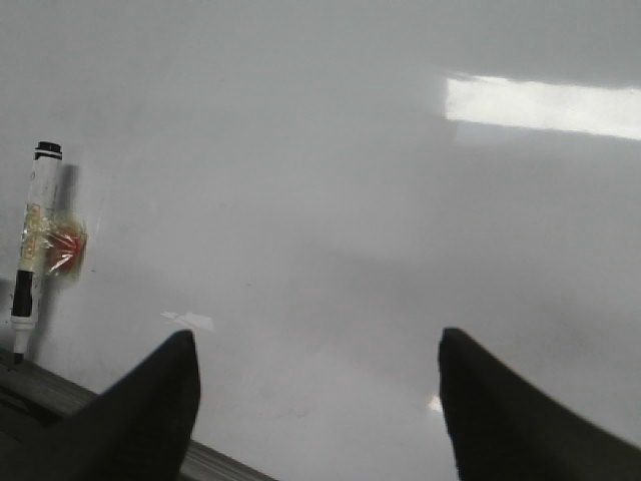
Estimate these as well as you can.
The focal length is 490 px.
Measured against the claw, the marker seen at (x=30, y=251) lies left.
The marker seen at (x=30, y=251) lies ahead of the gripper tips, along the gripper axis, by 8 in.
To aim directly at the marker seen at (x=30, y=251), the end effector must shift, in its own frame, down.
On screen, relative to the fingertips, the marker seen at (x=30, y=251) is higher.
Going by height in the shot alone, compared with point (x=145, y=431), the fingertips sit higher.
